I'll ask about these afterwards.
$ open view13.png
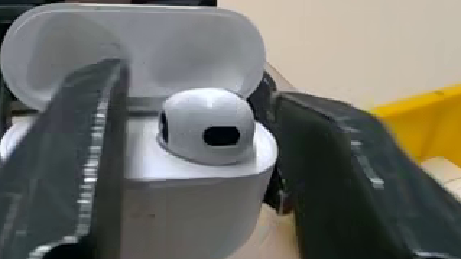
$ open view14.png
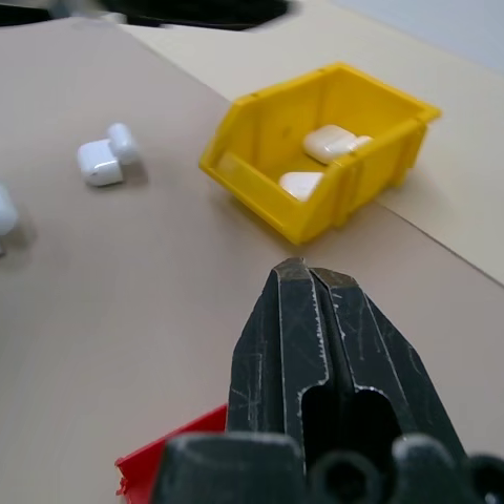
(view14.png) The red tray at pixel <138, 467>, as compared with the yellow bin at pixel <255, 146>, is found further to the left in the image.
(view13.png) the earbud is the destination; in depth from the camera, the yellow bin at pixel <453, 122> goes closer
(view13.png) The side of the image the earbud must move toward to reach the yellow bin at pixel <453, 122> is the right.
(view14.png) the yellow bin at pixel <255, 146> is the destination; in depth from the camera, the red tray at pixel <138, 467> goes farther
